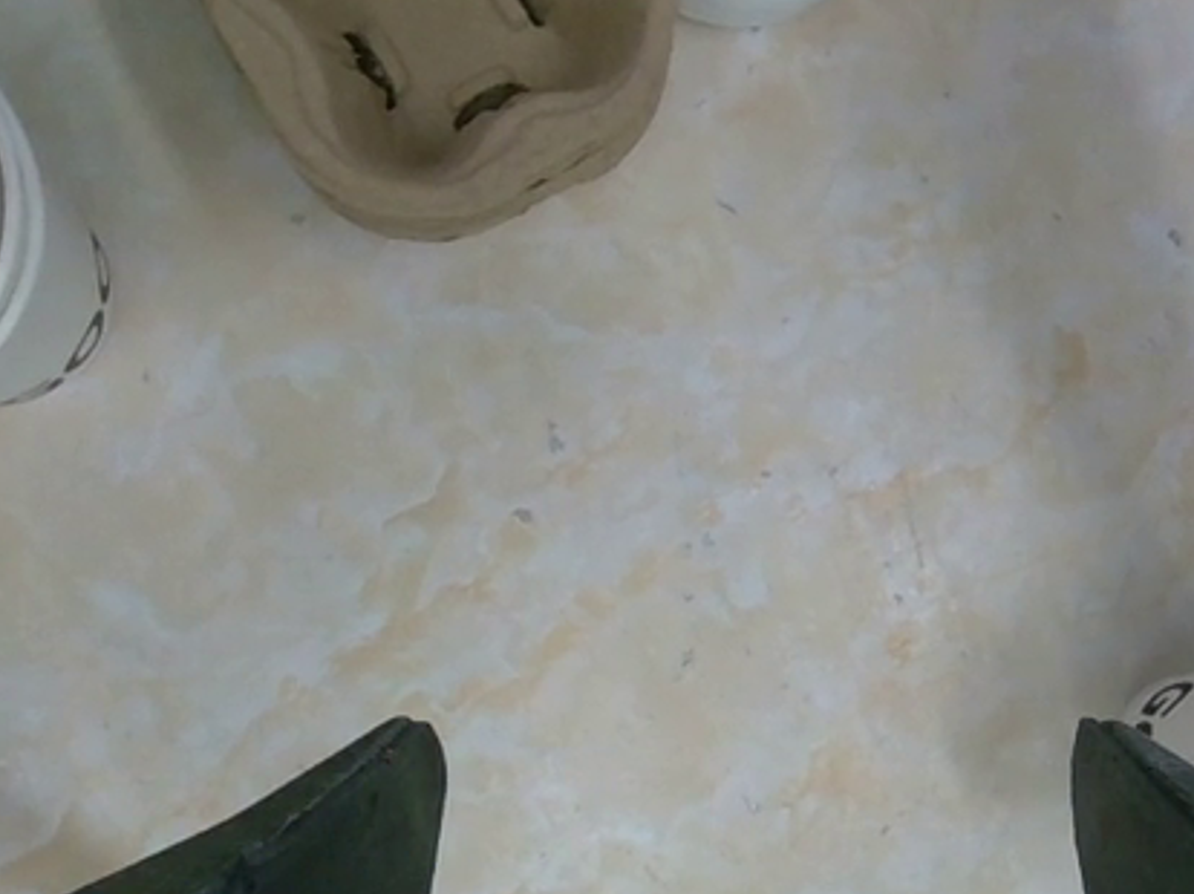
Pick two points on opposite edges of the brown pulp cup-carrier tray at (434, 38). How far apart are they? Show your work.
True size ~ 10.1 cm
Opposite edges: (237, 67), (667, 67)
Apparent size = 667 - 237 = 430 px
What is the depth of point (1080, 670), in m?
0.431
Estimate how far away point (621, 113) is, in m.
0.306
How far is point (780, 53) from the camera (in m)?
0.394
